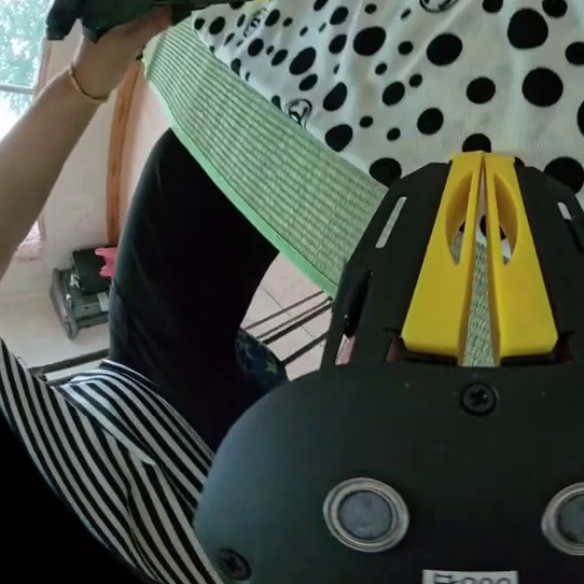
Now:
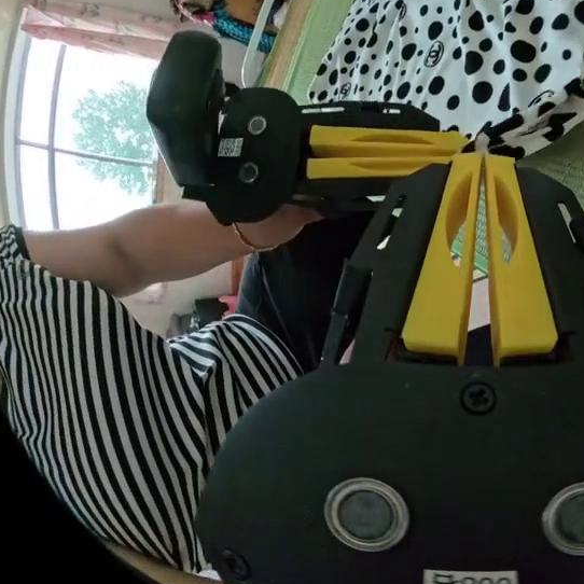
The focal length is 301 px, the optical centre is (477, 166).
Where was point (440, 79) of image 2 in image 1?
[453, 39]
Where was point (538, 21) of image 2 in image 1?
out of view
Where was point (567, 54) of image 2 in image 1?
out of view
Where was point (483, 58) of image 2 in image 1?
[548, 28]
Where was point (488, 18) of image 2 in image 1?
out of view
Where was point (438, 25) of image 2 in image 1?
out of view
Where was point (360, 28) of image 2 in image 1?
out of view
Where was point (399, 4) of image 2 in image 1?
out of view
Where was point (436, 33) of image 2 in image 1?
out of view
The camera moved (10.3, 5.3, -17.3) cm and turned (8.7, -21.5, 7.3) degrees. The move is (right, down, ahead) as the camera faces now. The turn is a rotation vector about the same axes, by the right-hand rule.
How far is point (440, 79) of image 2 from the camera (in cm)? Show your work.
Match in image 1: (453, 39)
Lens distortion: too large to triangulate
Depth by eye ≈ 38.8 cm
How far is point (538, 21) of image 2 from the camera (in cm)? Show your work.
Match in image 1: out of view, so can't triangulate
Depth by eye ≈ 29.9 cm
